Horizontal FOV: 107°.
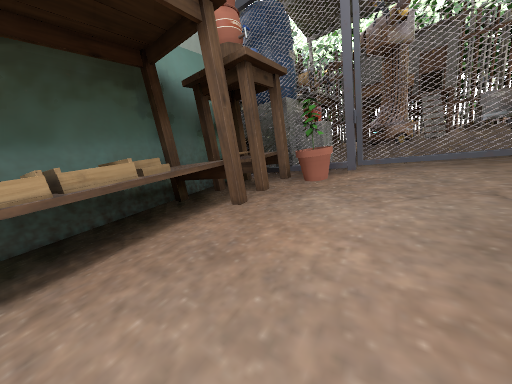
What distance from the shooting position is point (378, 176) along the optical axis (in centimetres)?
102.5

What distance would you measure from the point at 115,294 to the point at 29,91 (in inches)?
36.90

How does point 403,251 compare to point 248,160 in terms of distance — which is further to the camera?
point 248,160

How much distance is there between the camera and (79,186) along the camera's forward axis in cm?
53.3

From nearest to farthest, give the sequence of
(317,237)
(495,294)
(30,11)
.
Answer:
1. (495,294)
2. (317,237)
3. (30,11)

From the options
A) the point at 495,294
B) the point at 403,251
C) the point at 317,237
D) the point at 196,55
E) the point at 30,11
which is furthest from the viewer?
the point at 196,55

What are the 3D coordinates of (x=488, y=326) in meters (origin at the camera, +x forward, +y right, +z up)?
(0.239, 0.291, -0.168)

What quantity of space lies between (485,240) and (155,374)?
0.637 m

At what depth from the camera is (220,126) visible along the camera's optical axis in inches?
33.38

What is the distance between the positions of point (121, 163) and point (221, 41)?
36.38 inches

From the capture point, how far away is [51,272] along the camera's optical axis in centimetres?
56.1

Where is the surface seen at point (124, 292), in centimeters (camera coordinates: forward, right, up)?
(41.7, -28.8, -22.0)

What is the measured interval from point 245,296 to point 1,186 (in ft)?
1.882

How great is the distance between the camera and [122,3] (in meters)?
0.703

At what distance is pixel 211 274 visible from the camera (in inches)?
16.93

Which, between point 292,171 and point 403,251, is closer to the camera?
point 403,251

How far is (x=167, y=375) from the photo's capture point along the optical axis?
24.3 cm

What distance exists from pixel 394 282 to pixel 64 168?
1236 mm

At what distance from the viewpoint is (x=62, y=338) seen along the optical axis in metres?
0.325

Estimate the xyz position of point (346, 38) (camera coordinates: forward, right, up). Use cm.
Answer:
(110.7, 52.6, 89.2)

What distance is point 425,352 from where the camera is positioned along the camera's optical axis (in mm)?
223

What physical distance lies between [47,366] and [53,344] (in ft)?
0.151

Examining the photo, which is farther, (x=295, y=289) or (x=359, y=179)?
(x=359, y=179)
